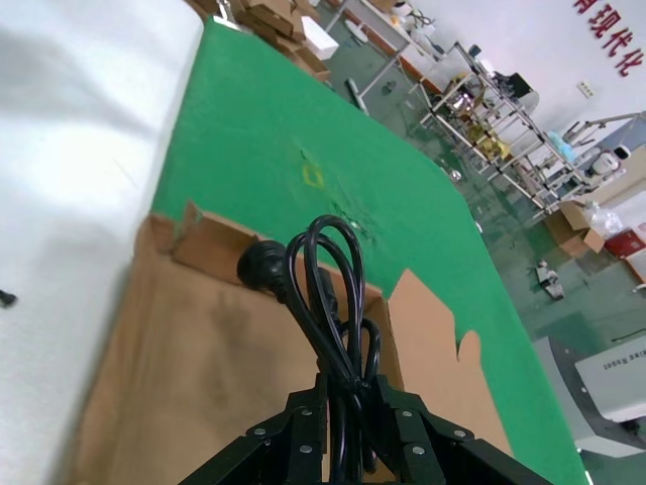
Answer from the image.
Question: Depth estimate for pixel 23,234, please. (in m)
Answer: Around 0.246 metres

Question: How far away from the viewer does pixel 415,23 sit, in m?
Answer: Around 2.754 metres

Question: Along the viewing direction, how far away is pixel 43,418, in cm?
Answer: Around 20.0 centimetres

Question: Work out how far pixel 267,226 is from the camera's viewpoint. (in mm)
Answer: Around 393 millimetres

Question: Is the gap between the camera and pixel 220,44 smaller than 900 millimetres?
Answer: Yep

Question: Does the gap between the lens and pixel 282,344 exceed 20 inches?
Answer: Nope

